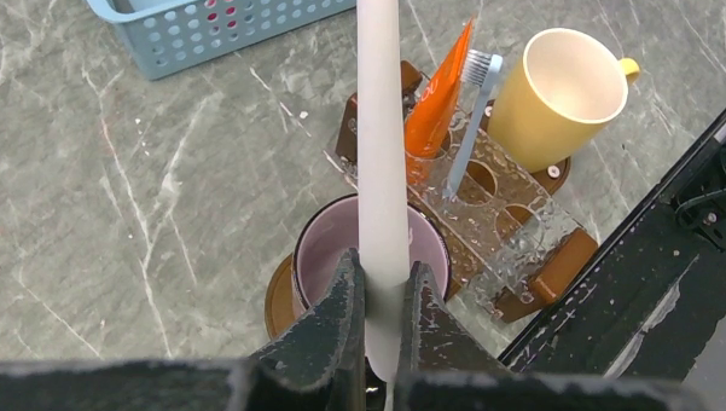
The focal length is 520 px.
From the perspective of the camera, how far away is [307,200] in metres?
0.422

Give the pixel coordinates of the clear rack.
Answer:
(487, 219)

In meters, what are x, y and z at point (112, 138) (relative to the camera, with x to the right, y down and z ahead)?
(-0.188, -0.051, 0.416)

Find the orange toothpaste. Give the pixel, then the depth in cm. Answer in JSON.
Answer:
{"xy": [436, 110], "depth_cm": 31.0}

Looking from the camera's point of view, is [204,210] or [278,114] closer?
[204,210]

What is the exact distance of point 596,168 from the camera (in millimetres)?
484

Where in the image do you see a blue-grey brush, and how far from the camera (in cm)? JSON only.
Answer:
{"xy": [472, 122], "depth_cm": 28.8}

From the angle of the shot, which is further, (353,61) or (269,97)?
(353,61)

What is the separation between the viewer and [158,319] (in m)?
0.369

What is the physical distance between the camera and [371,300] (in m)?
0.109

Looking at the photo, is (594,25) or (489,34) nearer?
(489,34)

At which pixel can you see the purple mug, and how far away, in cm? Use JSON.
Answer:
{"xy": [324, 255], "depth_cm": 33.1}

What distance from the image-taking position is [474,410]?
32 millimetres

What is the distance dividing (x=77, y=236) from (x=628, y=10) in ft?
1.988

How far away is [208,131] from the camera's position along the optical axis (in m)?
0.432

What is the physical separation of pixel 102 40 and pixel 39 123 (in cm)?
8.7

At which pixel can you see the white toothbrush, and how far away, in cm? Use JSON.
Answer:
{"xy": [378, 98], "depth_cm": 12.1}

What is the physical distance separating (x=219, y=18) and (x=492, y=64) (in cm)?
25.6

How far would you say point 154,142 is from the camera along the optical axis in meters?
0.420

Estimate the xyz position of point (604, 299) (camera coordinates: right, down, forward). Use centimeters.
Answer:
(20.9, 8.1, 42.9)

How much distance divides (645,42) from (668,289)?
0.977ft

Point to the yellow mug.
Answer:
(565, 98)

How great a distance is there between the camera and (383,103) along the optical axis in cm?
12.0
